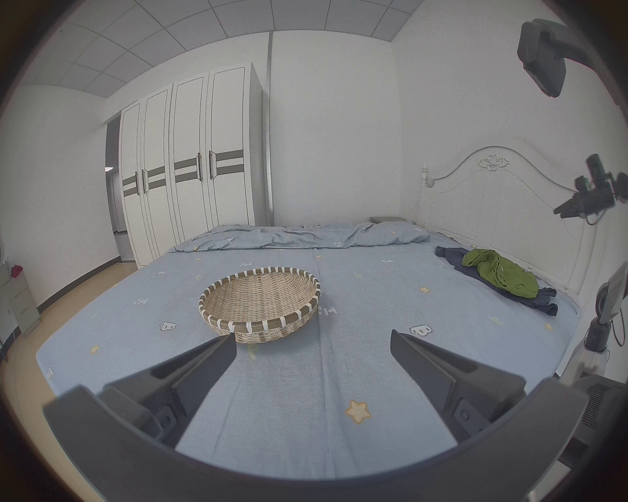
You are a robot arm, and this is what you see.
how far away is point x=444, y=240 from the camera in this shot
(A) 467mm (B) 998mm
=> (B)
Say whether point x=368, y=361 is located less than 200mm from the camera that shot this.
(A) No (B) Yes
=> (A)
How far does the camera sit from point x=360, y=159?
(A) 1168mm (B) 1737mm
=> (B)
If I'm looking through this camera, how far away is point x=286, y=219?
(A) 1908mm (B) 2889mm
=> (A)
Point x=304, y=214 is how far from the camera?
(A) 1903mm (B) 3965mm
=> (A)
Please identify which of point x=253, y=239 and point x=316, y=329 is nearest the camera.
(A) point x=253, y=239 (B) point x=316, y=329
=> (B)
